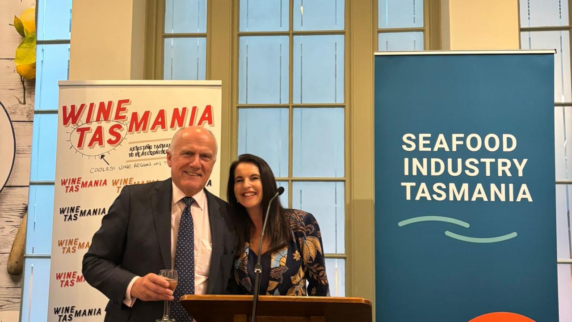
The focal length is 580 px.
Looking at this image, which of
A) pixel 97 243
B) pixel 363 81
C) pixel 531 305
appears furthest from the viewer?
pixel 363 81

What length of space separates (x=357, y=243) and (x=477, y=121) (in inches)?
50.2

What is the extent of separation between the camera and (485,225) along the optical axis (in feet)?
9.96

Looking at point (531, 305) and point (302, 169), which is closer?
point (531, 305)

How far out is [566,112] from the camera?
13.1ft

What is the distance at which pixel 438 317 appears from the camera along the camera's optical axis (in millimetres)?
3010

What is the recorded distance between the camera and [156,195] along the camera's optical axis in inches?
105

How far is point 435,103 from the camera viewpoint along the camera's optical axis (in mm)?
3152

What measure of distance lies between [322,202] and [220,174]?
29.7 inches

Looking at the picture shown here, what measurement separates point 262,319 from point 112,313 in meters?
0.83

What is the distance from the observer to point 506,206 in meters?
3.03

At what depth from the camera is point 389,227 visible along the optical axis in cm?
309

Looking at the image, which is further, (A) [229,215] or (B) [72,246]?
(B) [72,246]

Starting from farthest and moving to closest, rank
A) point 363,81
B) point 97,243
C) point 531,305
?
1. point 363,81
2. point 531,305
3. point 97,243

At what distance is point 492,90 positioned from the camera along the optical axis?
312 cm

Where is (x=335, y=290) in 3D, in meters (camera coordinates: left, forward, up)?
(-0.34, 4.00, -0.89)

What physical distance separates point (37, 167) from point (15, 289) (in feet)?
2.90

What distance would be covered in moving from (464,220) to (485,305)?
0.44m

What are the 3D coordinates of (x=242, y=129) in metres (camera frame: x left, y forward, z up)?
(0.31, 4.19, 0.23)

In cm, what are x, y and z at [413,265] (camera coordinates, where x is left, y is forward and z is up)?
(-67, 305, -55)

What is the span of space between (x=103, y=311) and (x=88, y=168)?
0.84 metres

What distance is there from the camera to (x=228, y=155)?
4.11 metres

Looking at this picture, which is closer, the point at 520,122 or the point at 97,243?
the point at 97,243
